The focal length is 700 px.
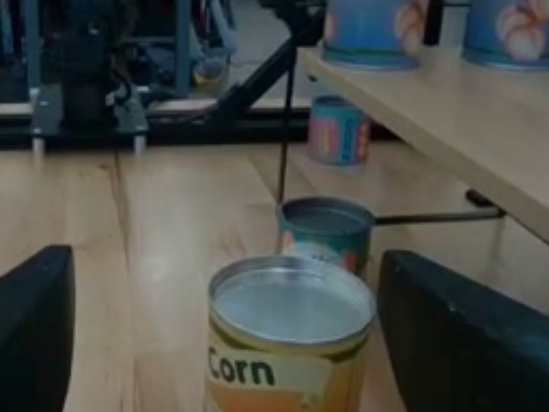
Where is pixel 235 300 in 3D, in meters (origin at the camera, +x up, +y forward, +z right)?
(-0.037, 0.281, -0.016)

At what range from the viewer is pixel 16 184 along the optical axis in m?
0.630

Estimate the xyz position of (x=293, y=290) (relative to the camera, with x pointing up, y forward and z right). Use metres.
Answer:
(-0.034, 0.290, 0.007)

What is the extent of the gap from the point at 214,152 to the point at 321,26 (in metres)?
0.183

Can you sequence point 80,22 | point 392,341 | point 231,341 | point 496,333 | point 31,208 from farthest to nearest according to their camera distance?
point 80,22
point 31,208
point 231,341
point 392,341
point 496,333

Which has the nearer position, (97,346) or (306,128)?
(97,346)

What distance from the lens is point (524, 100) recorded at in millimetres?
411

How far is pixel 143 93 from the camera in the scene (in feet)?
2.620

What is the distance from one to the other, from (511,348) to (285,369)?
19.9cm

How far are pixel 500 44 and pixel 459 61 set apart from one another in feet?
0.093

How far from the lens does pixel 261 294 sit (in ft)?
0.937

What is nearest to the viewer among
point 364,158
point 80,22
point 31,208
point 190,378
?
point 190,378

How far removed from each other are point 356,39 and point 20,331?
0.419 m

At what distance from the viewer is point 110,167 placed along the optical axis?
2.260ft

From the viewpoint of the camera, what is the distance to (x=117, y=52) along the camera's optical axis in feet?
2.300

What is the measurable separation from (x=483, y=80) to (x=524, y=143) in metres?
0.125

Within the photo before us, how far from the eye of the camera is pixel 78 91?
715 mm

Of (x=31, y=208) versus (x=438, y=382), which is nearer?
(x=438, y=382)

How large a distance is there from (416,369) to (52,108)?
715mm

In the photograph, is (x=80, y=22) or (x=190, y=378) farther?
(x=80, y=22)

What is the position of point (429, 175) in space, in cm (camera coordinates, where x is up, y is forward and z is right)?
(3.1, 71.8, 15.0)

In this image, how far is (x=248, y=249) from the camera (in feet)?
1.782

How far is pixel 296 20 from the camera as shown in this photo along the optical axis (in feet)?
2.120
